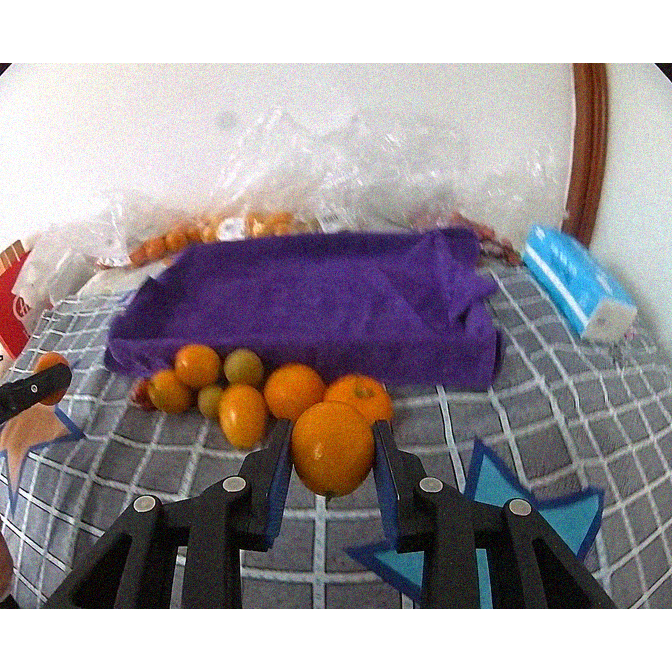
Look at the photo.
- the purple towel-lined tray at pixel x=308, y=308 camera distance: 0.289 m
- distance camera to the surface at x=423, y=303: 0.284 m
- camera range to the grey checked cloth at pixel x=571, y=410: 0.172 m
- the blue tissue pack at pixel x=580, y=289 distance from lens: 0.228 m
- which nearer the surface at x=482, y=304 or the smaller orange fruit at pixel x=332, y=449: The smaller orange fruit at pixel x=332, y=449
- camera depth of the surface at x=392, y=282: 0.312 m
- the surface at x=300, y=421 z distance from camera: 0.104 m
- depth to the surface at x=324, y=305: 0.291 m
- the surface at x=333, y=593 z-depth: 0.105 m
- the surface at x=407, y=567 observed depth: 0.113 m
